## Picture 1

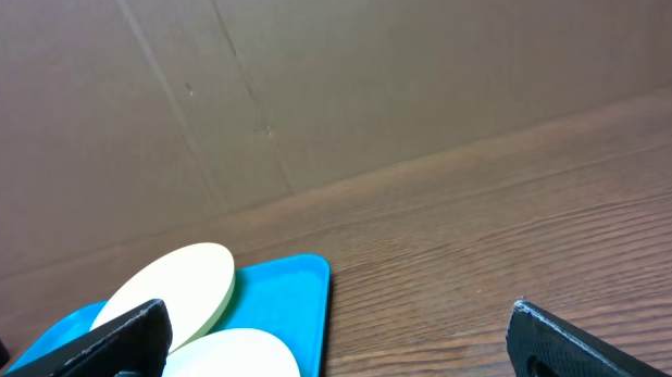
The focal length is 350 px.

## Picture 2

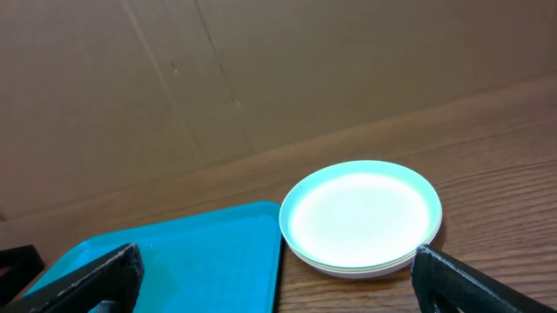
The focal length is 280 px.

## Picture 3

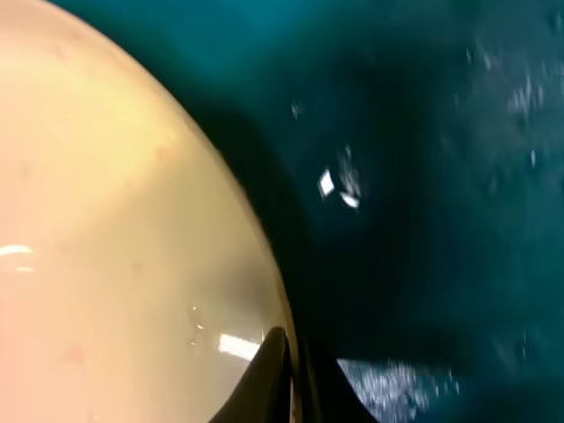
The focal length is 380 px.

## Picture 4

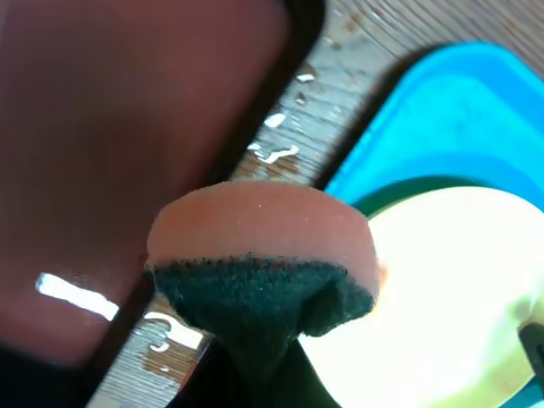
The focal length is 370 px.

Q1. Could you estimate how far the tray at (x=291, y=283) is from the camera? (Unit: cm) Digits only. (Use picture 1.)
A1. 41.3

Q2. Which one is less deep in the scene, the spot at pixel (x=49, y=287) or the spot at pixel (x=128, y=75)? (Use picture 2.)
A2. spot at pixel (x=49, y=287)

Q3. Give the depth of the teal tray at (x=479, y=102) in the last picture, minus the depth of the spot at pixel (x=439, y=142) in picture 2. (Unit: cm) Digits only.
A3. -22.1

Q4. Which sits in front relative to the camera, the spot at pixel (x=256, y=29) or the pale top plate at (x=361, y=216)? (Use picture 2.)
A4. pale top plate at (x=361, y=216)

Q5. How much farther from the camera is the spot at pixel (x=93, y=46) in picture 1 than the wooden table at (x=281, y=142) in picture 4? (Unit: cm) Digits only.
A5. 35.0

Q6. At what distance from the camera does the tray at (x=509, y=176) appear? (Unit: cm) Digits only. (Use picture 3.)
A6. 7.7

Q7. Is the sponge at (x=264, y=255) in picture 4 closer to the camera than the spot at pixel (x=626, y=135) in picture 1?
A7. yes

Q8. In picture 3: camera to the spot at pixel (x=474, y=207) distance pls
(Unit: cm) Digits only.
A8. 8.0

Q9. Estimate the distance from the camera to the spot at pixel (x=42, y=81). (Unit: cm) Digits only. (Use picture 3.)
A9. 9.9

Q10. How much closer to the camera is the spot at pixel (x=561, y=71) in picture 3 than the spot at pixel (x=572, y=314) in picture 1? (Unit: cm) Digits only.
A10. 19.6

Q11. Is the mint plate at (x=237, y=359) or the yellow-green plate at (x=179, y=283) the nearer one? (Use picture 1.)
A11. mint plate

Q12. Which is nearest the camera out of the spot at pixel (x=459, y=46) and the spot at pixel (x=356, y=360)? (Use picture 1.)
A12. spot at pixel (x=356, y=360)

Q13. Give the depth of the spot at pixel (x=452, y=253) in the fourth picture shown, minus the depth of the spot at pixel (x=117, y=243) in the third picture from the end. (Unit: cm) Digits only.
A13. -24.9

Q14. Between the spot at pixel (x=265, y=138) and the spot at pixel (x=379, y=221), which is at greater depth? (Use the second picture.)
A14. spot at pixel (x=265, y=138)

